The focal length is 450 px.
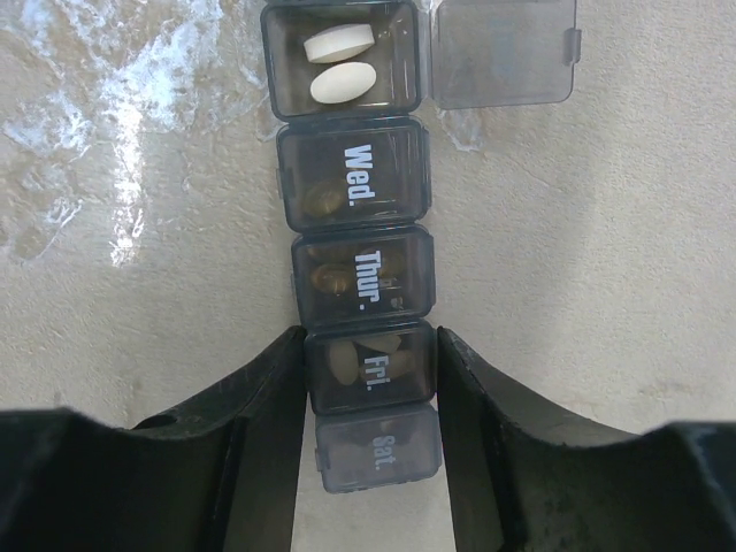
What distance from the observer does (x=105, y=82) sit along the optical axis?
4.79 inches

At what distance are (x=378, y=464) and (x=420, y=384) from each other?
30mm

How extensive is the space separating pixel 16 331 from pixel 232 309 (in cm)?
6.5

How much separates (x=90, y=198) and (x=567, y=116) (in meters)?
0.149

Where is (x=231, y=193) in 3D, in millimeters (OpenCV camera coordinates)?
(-44, -27, 136)

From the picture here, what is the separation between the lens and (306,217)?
0.119m

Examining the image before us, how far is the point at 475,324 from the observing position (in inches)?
6.37

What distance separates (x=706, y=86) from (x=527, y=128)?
0.065 m

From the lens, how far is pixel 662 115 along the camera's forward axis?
0.151m

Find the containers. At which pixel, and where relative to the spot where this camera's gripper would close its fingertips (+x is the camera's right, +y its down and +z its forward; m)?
(357, 184), offset (-0.004, -0.044, -0.031)

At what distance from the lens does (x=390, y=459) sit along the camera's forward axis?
143mm

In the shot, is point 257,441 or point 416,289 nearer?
point 257,441

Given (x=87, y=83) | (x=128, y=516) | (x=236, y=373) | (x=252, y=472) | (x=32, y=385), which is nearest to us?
(x=128, y=516)

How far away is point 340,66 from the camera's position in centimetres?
11.1

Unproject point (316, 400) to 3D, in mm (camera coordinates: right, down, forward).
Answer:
(-18, 35, 133)

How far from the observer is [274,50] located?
0.361ft

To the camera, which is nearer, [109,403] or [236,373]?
[236,373]

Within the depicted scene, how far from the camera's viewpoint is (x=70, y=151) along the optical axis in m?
0.125
